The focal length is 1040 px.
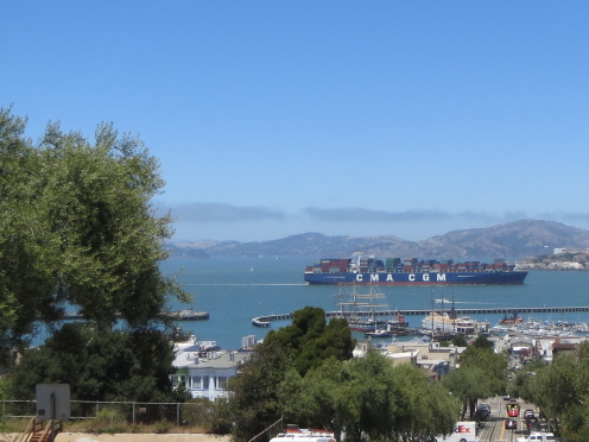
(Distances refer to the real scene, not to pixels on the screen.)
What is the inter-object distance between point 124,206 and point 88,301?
1.78 m

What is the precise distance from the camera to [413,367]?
2665 inches

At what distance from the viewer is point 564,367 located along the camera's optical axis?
58351mm

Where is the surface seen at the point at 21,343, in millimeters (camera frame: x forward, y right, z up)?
(17371, -4346, -1980)

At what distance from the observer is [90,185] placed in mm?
18187

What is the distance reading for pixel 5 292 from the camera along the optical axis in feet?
52.2

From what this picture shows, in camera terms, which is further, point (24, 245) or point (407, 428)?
point (407, 428)

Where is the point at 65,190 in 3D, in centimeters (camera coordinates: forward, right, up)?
(1774, -373, 50)

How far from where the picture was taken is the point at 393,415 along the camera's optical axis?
180ft

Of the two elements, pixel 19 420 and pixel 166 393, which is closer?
pixel 19 420

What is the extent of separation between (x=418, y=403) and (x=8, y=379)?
2284cm

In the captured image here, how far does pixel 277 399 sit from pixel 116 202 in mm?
34147

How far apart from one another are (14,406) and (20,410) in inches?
17.8

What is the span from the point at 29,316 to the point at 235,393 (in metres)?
34.9

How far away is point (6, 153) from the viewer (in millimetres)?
18511

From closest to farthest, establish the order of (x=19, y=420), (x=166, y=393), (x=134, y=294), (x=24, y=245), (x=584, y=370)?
(x=24, y=245)
(x=134, y=294)
(x=19, y=420)
(x=584, y=370)
(x=166, y=393)

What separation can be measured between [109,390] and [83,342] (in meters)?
45.3

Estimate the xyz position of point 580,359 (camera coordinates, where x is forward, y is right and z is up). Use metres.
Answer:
(55.88, 15.67, -7.62)

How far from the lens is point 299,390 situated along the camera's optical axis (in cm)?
5133

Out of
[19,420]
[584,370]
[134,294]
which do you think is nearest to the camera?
[134,294]

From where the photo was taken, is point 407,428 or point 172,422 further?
point 407,428

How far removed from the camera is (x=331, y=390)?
5158 centimetres

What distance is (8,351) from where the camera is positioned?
17.3 m
